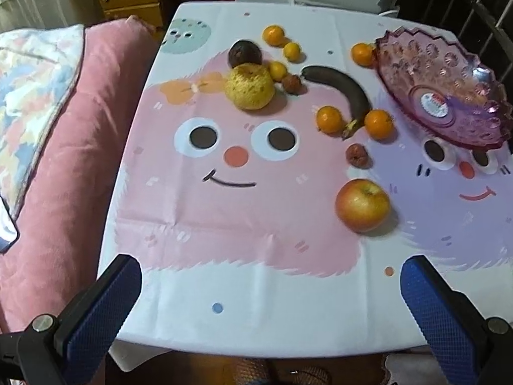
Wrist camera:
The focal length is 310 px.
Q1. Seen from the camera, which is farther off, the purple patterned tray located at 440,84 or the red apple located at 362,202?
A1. purple patterned tray

